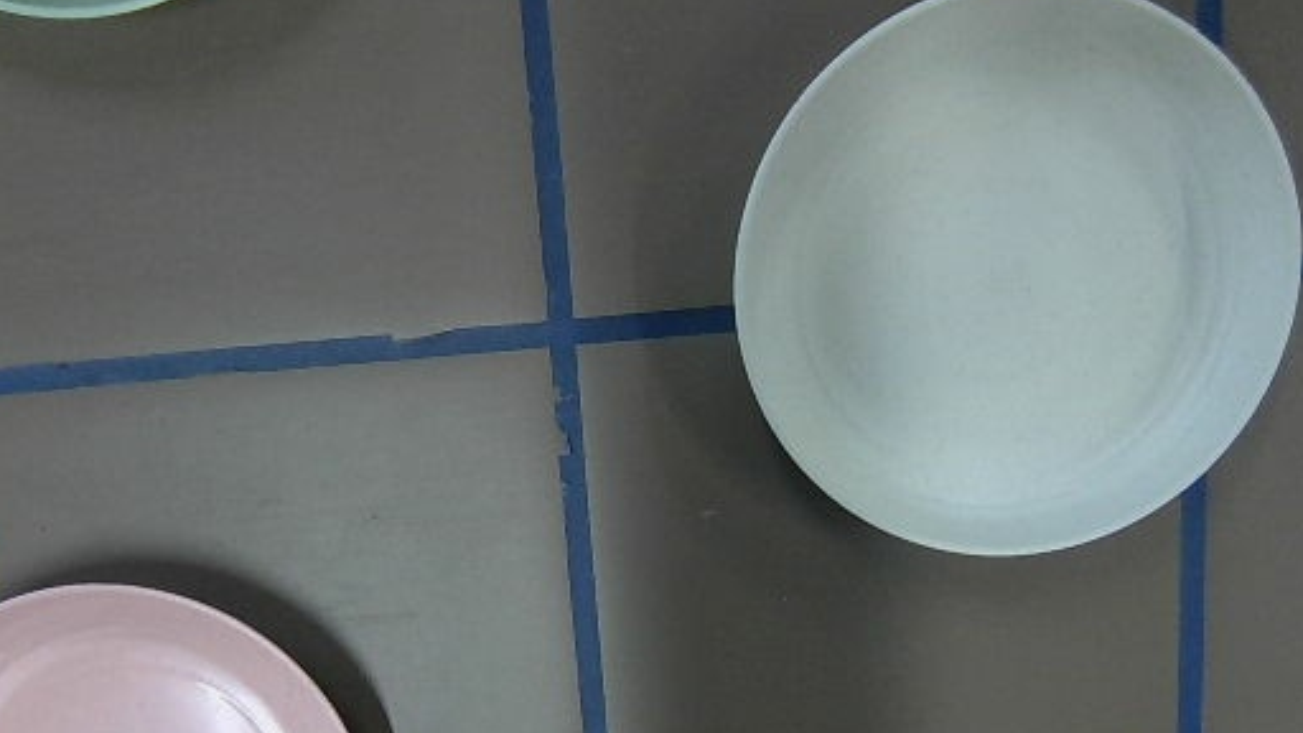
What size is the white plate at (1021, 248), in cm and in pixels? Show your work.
Real span ≈ 20.0 cm
Edge pixels: (810, 474), (1226, 58)
Span in the image = √((1226 - 810)² + (474 - 58)²) = 588 px
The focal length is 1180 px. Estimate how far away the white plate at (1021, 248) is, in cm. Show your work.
Distance = focal length × real span / span in the image = 1180 × 20.0 / 588 = 40.1 cm
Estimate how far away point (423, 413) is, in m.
0.459
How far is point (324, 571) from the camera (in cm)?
47.2
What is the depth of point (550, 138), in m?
0.438
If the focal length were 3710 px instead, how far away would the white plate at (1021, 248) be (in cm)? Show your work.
Distance = focal length × real span / span in the image = 3710 × 20.0 / 588 = 126.2 cm
